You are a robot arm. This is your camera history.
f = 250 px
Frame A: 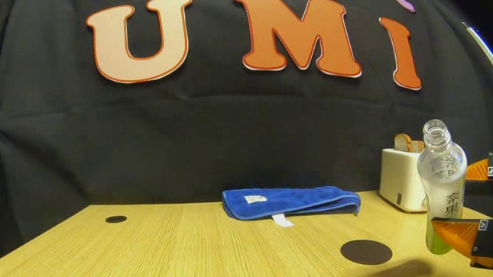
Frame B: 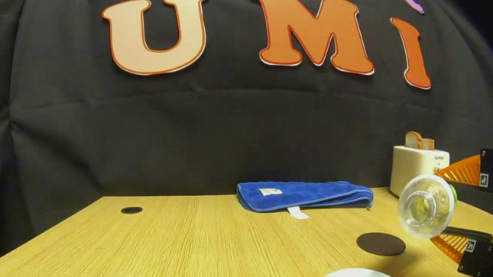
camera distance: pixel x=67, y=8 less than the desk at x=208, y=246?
no
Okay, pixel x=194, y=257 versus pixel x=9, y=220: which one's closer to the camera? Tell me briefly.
It's pixel x=194, y=257.
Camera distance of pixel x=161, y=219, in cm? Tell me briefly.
Roughly 46.8 centimeters from the viewpoint.
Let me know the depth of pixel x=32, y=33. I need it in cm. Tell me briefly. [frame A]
46.9 centimeters, roughly.
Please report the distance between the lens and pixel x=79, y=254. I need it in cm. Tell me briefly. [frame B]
About 26.5 centimeters from the camera.
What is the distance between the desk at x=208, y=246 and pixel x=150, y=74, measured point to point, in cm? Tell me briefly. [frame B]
About 51.2 centimeters apart.
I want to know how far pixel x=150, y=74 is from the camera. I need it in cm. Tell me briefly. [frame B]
Around 60.9 centimeters.
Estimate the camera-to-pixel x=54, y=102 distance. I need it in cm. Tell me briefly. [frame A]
That's 52.3 centimeters.
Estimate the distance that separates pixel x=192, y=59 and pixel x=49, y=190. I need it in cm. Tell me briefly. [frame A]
The distance is about 59.4 centimeters.
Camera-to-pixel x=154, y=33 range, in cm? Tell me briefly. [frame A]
Estimated at 60.0 centimeters.
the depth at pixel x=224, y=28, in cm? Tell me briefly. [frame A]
Depth: 62.8 centimeters.
